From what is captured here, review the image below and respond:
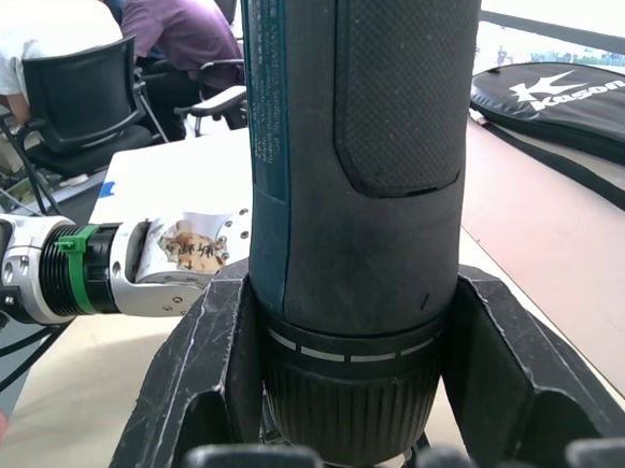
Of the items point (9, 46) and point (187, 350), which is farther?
point (9, 46)

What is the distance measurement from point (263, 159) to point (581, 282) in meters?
0.355

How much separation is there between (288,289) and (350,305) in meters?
0.010

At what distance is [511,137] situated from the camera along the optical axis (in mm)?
555

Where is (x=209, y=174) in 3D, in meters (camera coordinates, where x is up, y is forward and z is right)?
(0.080, 0.567, -0.137)

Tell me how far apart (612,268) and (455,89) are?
1.210 feet

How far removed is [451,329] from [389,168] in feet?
0.123

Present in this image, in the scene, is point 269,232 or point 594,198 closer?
point 269,232

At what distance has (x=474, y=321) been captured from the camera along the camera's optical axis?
0.233 feet

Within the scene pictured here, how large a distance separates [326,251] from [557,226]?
0.405m

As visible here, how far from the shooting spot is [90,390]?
302 mm

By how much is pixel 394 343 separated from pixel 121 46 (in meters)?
1.647

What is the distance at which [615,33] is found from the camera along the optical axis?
2.453ft

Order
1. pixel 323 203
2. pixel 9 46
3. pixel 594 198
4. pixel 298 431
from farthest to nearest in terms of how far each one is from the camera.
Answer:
pixel 9 46
pixel 594 198
pixel 298 431
pixel 323 203

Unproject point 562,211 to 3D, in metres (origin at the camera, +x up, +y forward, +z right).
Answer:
(0.023, 0.417, 0.250)

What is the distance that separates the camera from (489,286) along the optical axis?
7.4 cm

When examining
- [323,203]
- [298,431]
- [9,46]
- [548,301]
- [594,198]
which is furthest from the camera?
[9,46]

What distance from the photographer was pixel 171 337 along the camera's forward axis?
0.066 m

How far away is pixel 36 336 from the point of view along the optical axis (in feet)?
0.908

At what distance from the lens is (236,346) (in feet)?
0.209

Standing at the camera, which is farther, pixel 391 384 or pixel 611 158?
pixel 611 158

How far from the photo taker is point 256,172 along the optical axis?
0.225 feet

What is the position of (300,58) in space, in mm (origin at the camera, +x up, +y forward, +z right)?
(24, 57, -2)
